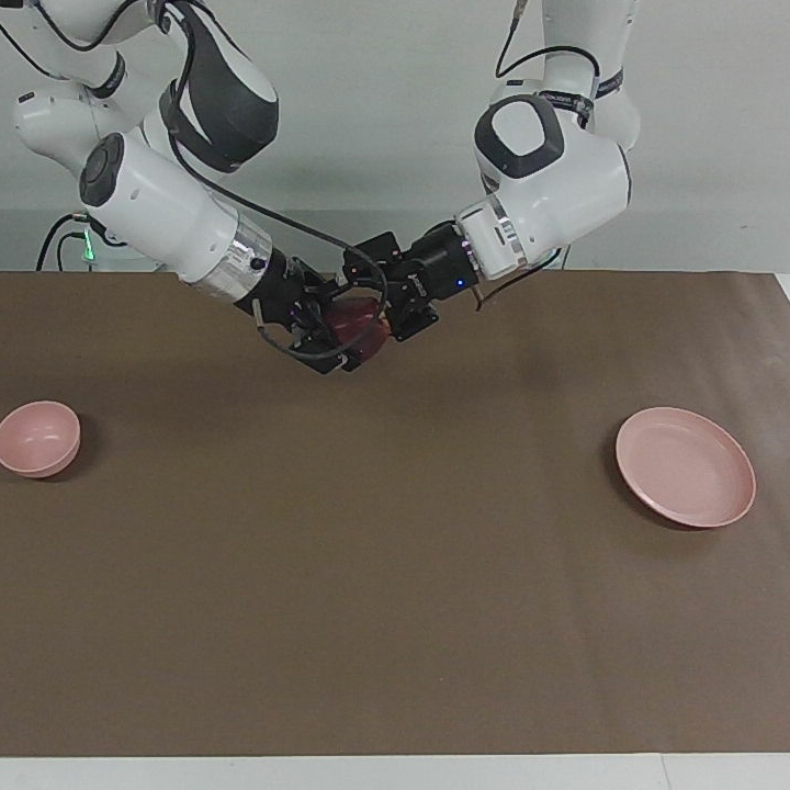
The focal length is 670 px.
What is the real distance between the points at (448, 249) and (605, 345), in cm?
55.3
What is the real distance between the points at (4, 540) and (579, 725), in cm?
77.3
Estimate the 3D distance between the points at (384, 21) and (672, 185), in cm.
95.4
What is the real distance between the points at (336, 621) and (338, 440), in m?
0.28
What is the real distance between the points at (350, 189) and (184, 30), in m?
1.27
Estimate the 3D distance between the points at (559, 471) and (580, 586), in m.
0.17
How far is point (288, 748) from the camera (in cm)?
78.0
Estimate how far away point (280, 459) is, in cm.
100.7
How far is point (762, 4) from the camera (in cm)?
148.9
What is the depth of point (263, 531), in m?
0.94
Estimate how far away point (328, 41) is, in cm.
153.7
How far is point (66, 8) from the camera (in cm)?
69.8
